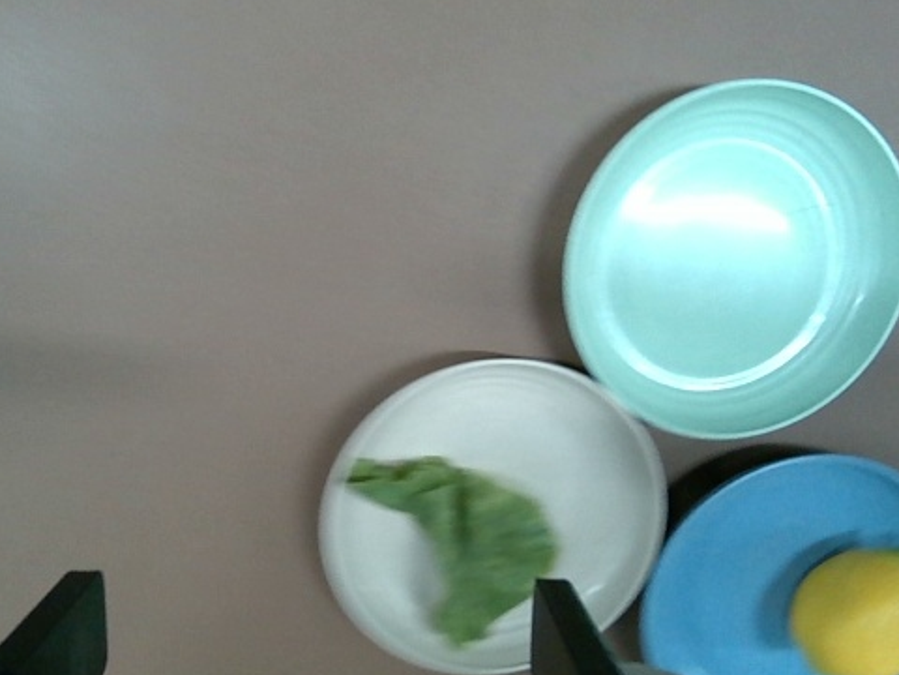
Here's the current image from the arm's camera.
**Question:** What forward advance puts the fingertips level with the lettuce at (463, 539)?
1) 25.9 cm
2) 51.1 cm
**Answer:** 1) 25.9 cm

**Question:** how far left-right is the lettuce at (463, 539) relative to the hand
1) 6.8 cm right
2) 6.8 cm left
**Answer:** 1) 6.8 cm right

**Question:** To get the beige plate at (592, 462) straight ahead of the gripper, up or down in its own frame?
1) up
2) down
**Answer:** 2) down

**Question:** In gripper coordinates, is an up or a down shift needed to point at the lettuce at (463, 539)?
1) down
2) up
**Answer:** 1) down

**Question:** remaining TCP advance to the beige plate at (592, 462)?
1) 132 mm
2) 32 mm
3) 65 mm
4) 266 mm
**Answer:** 4) 266 mm

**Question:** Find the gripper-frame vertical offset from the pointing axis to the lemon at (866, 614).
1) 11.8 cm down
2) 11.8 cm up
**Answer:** 1) 11.8 cm down

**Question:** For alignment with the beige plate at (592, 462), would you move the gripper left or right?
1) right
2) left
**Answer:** 1) right

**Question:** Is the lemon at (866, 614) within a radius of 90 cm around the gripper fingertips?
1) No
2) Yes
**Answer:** 2) Yes

